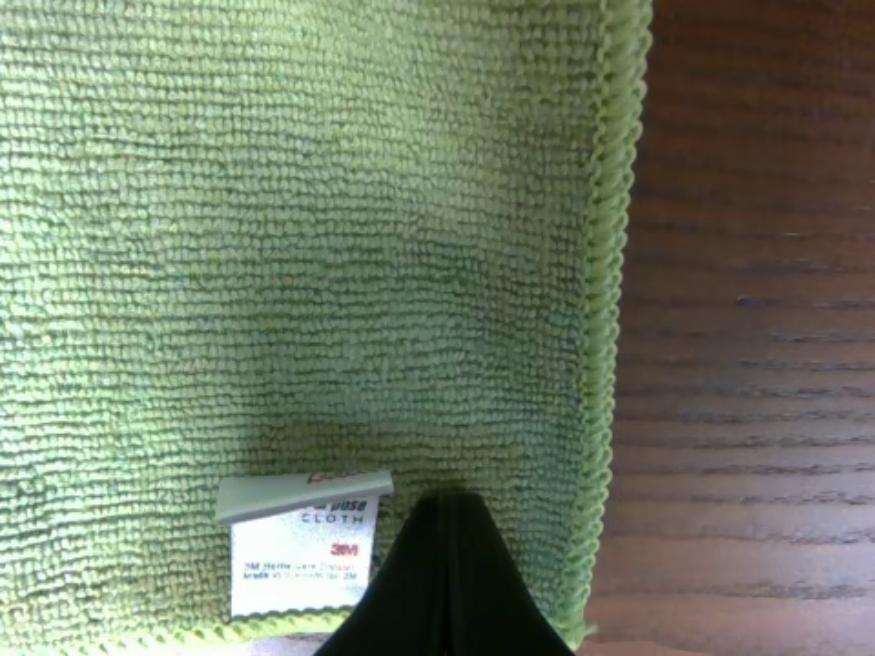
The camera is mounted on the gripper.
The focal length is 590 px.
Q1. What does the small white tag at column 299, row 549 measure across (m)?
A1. 0.020 m

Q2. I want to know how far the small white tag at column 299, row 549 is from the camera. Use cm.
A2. 8.9 cm

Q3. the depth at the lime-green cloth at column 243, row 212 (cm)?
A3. 7.8 cm

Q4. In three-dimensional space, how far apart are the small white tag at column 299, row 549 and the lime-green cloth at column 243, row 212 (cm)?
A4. 5.0 cm

